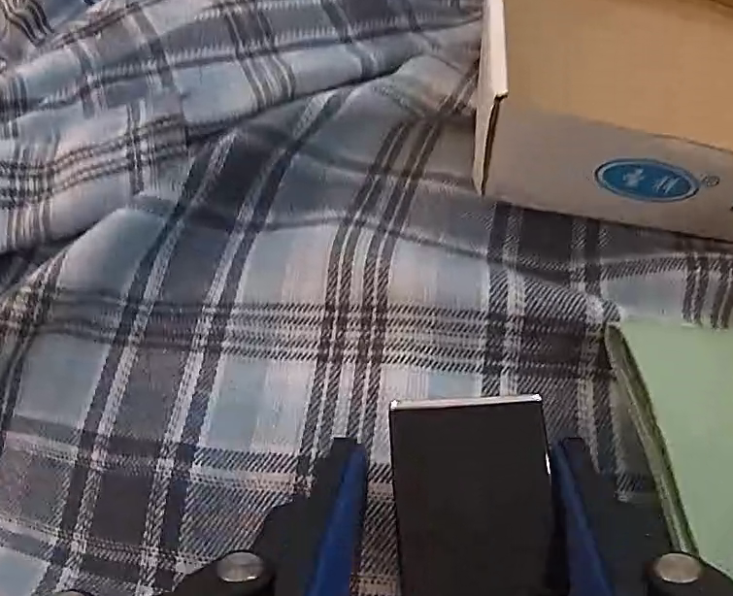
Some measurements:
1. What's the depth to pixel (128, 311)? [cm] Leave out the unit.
16.4
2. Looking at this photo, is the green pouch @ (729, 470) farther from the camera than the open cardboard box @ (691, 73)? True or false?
false
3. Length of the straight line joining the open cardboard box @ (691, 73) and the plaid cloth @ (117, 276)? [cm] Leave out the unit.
23.8
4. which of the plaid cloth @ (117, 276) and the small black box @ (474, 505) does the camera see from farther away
plaid cloth
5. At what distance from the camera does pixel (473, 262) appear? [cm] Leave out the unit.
16.2
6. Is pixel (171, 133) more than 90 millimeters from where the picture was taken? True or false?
true
